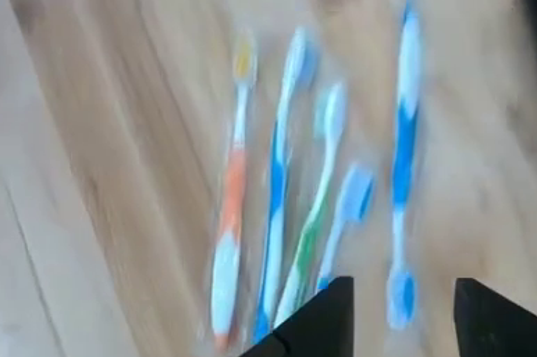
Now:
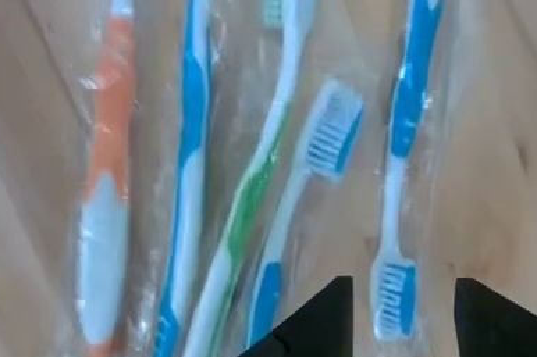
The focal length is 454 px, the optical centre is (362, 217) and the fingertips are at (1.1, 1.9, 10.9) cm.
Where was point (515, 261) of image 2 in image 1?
[487, 270]
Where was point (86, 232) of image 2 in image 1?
[216, 266]
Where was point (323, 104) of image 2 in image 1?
[350, 178]
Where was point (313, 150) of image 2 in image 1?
[346, 207]
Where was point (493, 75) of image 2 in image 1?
[453, 149]
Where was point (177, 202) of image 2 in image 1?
[267, 241]
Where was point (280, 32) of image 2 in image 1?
[324, 138]
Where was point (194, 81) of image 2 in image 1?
[277, 172]
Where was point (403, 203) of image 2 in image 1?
[405, 235]
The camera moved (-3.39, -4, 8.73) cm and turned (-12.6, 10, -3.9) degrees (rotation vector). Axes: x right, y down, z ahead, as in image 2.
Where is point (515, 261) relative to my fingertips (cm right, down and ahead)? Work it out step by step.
Same point in image 1: (487, 270)
Lens distortion: small
Without the rotation = (487, 270) rotated by (12.6, -10, 3.9) degrees = (404, 175)
Parallax in x = 404 - 515 = -111 px
Pixels from centre = 404 - 362 = 42 px
Depth = (focal length * move right - pixels from centre * move ahead) / parallax = (454 * (-3.39) - 42 * 8.73) / (-111) = (-1539.06 - 366.66) / (-111) = -1905.72 / (-111) = 17.2 cm
Right of the camera = (x - centre x) * depth / focal length = (515 - 362) * 17.2 / 454 = 5.8 cm
Down from the camera = (y - centre y) * depth / focal length = (261 - 217) * 17.2 / 454 = 1.7 cm
Offset = (right, down, depth) - fingertips = (5.8, 1.7, 17.2) - (1.1, 1.9, 10.9) = (4.7, -0.2, 6.3) cm
If I closed now, would that point be between the fingertips? no
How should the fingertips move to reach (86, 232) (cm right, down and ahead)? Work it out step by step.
Same point in image 1: (216, 266)
Lens distortion: small
Without the rotation = (216, 266) rotated by (12.6, -10, 3.9) degrees = (122, 152)
Parallax in y = 152 - 232 = -80 px
Pixels from centre = 152 - 217 = -65 px
Depth = (focal length * move down - pixels from centre * move ahead) / parallax = (454 * (-4) - (-65) * 8.73) / (-80) = (-1816 - (-567.45)) / (-80) = -1248.55 / (-80) = 15.6 cm
Right of the camera = (x - centre x) * depth / focal length = (86 - 362) * 15.6 / 454 = -9.5 cm
Down from the camera = (y - centre y) * depth / focal length = (232 - 217) * 15.6 / 454 = 0.5 cm
Offset = (right, down, depth) - fingertips = (-9.5, 0.5, 15.6) - (1.1, 1.9, 10.9) = (-10.6, -1.4, 4.7) cm
If I closed now, would that point be between the fingertips? no
